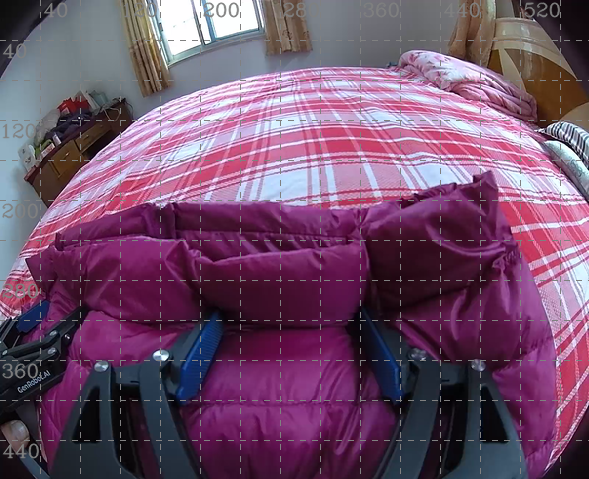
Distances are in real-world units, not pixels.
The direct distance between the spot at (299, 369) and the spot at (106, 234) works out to 137 millimeters.
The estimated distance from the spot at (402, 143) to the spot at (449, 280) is 202 millimeters.
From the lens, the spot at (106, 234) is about 109 millimeters away.
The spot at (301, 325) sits 101 millimeters from the camera.
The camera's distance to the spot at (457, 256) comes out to 82 millimeters.
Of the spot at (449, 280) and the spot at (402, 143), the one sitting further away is the spot at (402, 143).
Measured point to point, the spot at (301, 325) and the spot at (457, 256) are 81 millimeters apart.
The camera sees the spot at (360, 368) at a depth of 86 millimeters.
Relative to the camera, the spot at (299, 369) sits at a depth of 86 millimeters.
